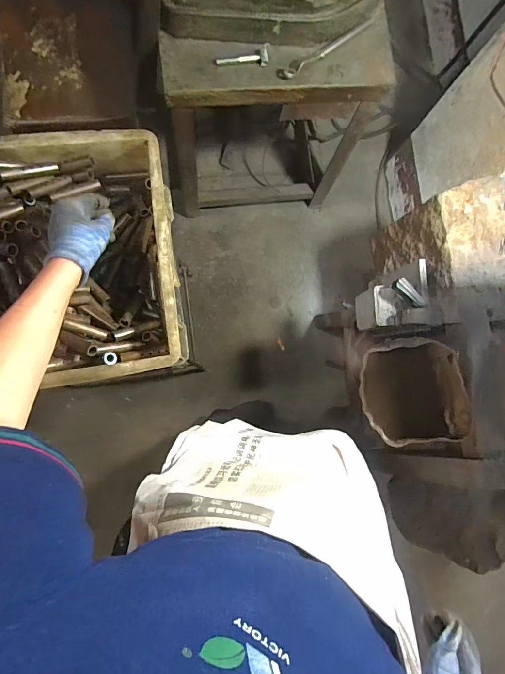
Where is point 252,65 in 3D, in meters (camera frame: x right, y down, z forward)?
(0.001, -0.567, 0.763)

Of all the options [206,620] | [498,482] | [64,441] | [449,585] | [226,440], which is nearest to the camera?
[206,620]

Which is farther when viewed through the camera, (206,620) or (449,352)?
(449,352)

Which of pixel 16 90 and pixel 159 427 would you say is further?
pixel 159 427

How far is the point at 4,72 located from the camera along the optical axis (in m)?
0.944

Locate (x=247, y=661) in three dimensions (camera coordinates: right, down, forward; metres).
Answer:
(-0.002, 0.155, 0.175)

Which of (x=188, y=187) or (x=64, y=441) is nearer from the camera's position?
(x=188, y=187)

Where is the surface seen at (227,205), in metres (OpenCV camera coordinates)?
(-0.090, -0.474, 1.320)

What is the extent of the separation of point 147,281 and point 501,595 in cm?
176.0

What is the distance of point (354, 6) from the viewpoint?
761 mm

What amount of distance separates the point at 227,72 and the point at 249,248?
645 millimetres

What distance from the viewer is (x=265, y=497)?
36.1cm

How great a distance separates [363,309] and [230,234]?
744 millimetres

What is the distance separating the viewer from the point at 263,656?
0.181 m

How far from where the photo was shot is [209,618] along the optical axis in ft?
0.609

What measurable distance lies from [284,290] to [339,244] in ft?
0.916

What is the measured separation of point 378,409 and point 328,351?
531 millimetres

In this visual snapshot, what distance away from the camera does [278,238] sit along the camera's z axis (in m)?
1.372

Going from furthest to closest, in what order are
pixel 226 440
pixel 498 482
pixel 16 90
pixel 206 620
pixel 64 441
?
pixel 64 441
pixel 16 90
pixel 498 482
pixel 226 440
pixel 206 620

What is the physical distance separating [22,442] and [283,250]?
1.227m

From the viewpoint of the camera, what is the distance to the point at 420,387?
2.512 ft

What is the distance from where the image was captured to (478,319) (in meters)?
0.630

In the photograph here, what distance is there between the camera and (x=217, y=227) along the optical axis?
4.458ft
